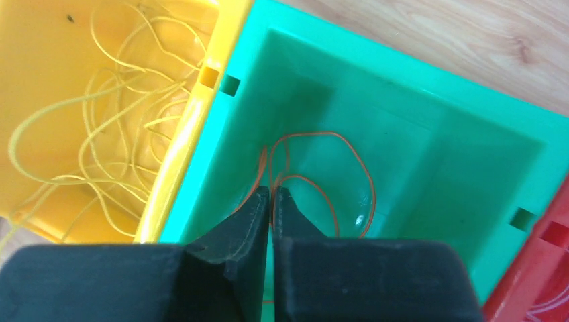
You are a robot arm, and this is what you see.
Input: Relative to the gripper, how far over to the left or right is the yellow bin near (52, 57)? Reply in plain English.
Output: 11.9 cm left to line up with the yellow bin near (52, 57).
Input: quick check: the red plastic bin near (530, 294) left or right of the tool tip
Tell me briefly.
Output: Confirmed: right.
Input: How much more must the gripper move forward for its fingers to be level with the yellow bin near (52, 57)? Tell me briefly.
Output: Something like 6.0 cm.
